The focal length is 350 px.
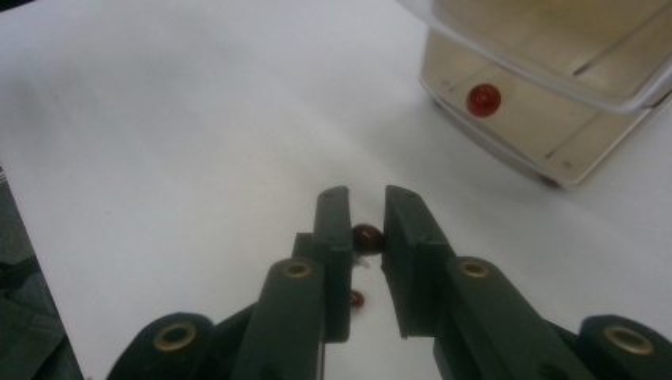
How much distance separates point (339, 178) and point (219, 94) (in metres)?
0.13

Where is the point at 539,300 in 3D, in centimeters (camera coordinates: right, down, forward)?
(10.6, 5.7, 17.8)

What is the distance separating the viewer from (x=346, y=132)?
9.77 inches

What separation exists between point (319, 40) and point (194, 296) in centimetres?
23.8

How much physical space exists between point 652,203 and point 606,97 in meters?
0.15

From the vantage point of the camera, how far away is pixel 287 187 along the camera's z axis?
22.4cm

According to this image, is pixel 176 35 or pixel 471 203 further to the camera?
pixel 176 35

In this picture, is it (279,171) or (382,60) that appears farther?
(382,60)

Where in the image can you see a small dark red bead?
(366, 236)

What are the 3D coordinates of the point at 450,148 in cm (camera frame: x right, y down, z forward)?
(7.9, -2.9, 23.6)

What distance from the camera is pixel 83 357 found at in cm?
17.4

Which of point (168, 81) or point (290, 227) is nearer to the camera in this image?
point (290, 227)

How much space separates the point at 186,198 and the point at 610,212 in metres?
0.26

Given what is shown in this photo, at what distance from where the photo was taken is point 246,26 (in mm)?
329

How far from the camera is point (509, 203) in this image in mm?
210

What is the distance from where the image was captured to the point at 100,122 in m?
0.27

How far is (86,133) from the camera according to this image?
26.1 centimetres

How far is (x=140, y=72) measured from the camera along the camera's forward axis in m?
0.30
